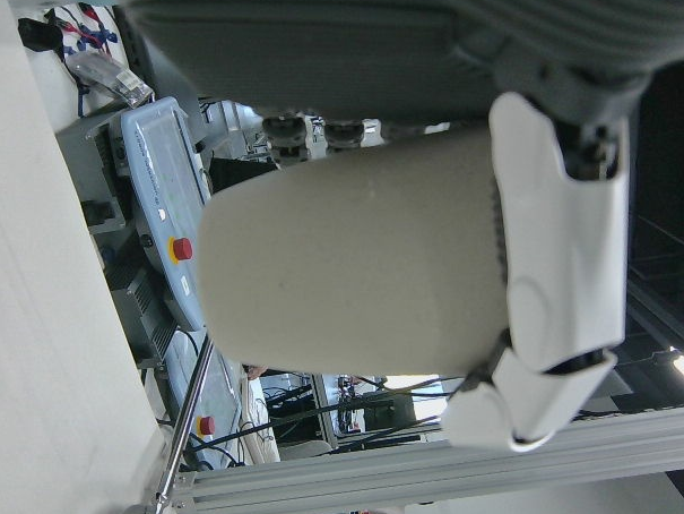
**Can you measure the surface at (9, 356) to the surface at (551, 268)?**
roughly 16.2 in

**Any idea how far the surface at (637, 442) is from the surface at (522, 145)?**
roughly 23.9 in

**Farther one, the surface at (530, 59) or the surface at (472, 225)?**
the surface at (472, 225)

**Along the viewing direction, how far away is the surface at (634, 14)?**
roughly 2.3 in

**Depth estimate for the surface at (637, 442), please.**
roughly 22.1 in

